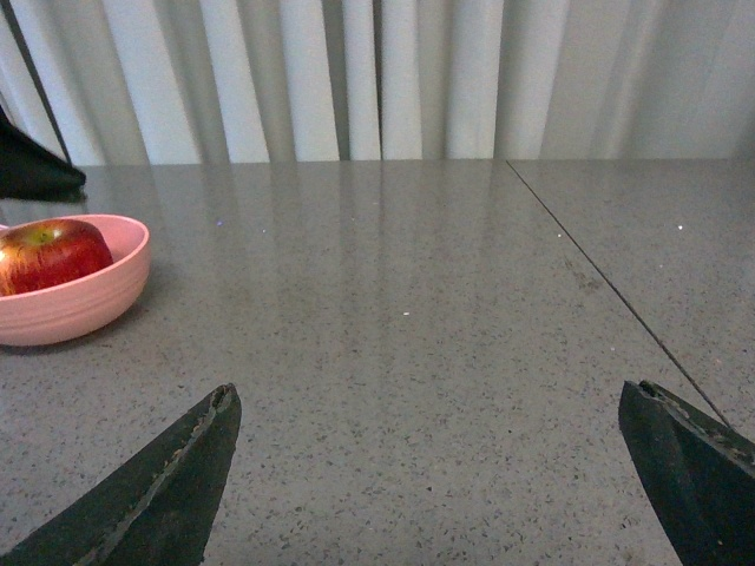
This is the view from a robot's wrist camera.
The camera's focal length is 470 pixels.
How much approach distance remains between the fingertips and the bowl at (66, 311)? No need to be exact.
Close to 160 millimeters.

Lateral shift needed to align the end effector with the bowl? No need to be exact.
Best guess: 197 millimeters left.

In image terms, is the apple left of the end effector?
yes

Tell me how far into the scene the apple sits, measured from the camera. No need to be exact.
Estimated at 302 millimeters.

